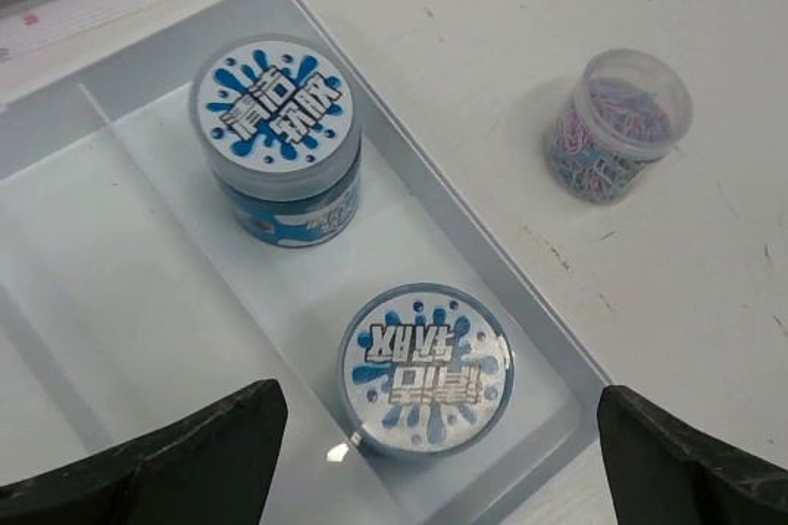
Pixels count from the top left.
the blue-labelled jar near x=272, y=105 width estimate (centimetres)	6
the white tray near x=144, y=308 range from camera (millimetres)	261
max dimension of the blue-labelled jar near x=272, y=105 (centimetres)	9
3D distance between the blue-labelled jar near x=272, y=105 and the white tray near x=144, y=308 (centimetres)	11
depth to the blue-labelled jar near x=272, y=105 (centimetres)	22
